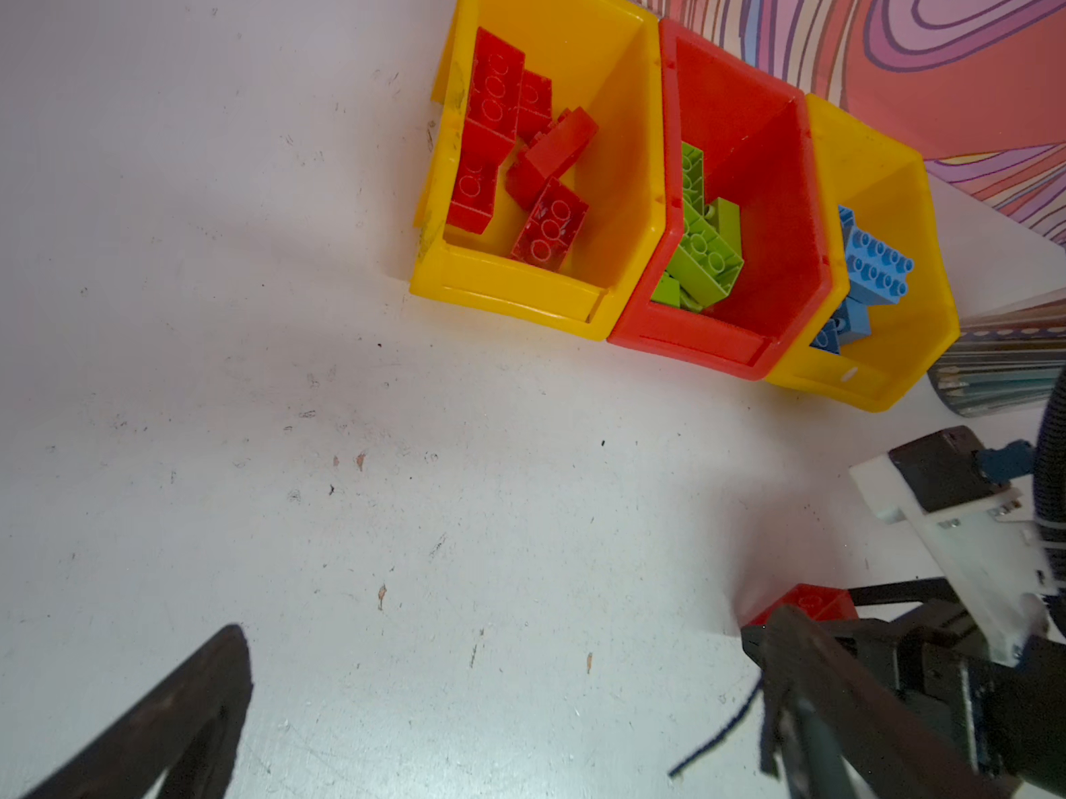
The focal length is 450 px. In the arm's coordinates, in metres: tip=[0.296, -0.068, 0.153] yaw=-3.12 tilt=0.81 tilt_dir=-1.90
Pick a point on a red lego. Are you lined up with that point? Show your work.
Red lego: at (556, 216)
Going straight down, the gripper lands at: (365, 588)
Error right in the image ~ 0.102 m
Error up in the image ~ 0.202 m
Image right, in the arm's axes = (cos(yaw), sin(yaw)) = (cos(-3.12), sin(-3.12)) = (-1.000, -0.022)
Image up, in the arm's axes = (-sin(yaw), cos(yaw)) = (0.022, -1.000)
Move = error right * image right + error up * image up = 0.102 * (-1.000, -0.022) + 0.202 * (0.022, -1.000) = (-0.098, -0.204) m
Goal = tip + move = (0.296, -0.068) + (-0.098, -0.204) = (0.198, -0.272) m
Distance to move = sqrt((-0.098)**2 + (-0.204)**2) = 0.226 m
Lined up (within 0.02 m)? 0.226 >= 0.02, so no
